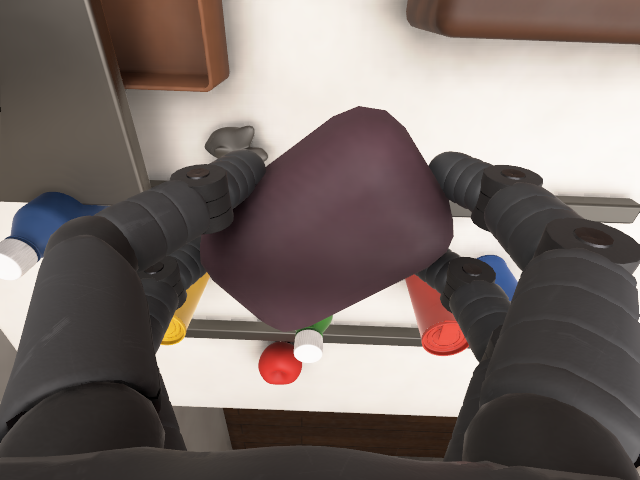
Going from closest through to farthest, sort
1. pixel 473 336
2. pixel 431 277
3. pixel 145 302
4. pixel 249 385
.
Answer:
pixel 145 302, pixel 473 336, pixel 431 277, pixel 249 385

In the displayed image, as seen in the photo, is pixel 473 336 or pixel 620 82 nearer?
pixel 473 336

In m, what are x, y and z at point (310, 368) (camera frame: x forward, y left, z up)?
(0.489, 0.013, -0.182)

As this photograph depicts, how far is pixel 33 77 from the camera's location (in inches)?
8.61

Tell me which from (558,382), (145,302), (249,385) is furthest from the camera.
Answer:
(249,385)

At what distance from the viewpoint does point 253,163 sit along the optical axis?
11.6 cm

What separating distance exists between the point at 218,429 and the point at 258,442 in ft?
1.517

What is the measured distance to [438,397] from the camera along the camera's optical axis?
522 millimetres

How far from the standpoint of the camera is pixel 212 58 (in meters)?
0.229

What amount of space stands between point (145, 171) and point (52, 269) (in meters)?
0.225

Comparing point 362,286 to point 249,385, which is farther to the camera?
point 249,385

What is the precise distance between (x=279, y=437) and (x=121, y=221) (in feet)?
8.930

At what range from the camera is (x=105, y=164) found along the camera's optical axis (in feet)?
0.824

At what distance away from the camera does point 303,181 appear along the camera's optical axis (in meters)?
0.105

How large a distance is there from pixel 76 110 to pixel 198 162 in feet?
0.336

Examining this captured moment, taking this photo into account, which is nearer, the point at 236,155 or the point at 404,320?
the point at 236,155

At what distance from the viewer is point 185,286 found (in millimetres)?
131

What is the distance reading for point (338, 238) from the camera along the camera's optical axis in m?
0.109

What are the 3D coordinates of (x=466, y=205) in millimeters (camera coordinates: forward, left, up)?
(111, -47, 11)

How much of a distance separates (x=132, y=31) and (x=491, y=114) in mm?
289

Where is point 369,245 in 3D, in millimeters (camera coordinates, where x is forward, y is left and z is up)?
(110, -16, -2)

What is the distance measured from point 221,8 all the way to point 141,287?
248 millimetres

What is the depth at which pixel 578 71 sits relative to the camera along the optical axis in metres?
0.268
